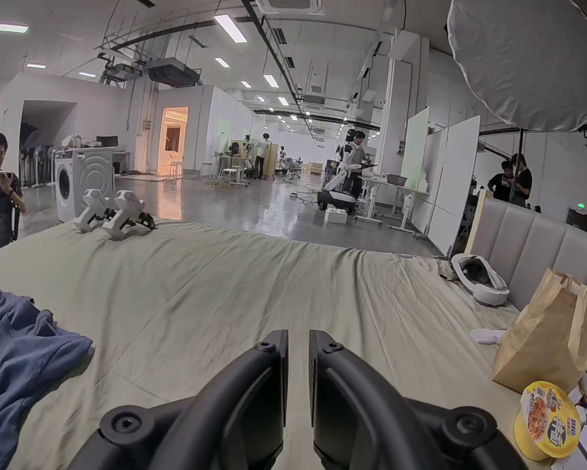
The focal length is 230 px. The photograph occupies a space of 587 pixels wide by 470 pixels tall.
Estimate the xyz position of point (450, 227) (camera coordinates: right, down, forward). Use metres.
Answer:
(1.923, -0.097, 2.383)

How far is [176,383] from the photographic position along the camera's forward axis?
26.9cm

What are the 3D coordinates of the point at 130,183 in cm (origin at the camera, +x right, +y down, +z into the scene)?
(-409.2, -129.8, 474.8)

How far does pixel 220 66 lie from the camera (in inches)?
232.47

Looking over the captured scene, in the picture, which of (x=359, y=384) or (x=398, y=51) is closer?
(x=359, y=384)

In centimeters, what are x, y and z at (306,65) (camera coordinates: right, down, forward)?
(38.0, -543.7, 606.3)

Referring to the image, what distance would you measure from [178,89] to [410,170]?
283.18 inches

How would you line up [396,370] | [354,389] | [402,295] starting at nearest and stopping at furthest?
1. [354,389]
2. [396,370]
3. [402,295]

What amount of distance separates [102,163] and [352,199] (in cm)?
377.3

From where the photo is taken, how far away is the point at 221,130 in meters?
6.700

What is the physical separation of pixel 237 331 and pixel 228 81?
8176 millimetres

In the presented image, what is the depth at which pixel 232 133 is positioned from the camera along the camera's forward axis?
6.903 m

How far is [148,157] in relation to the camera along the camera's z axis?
20.997 ft

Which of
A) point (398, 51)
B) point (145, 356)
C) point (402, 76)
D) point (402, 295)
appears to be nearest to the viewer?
point (145, 356)

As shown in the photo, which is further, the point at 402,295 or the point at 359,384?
the point at 402,295

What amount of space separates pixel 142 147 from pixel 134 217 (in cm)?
725.9

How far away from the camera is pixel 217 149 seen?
675.9 cm

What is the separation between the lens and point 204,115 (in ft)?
20.120

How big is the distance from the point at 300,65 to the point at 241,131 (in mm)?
2929

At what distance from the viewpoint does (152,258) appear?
617mm

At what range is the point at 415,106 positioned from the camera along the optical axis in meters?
4.797

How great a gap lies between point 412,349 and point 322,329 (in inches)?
7.87

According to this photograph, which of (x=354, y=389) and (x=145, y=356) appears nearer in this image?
(x=354, y=389)
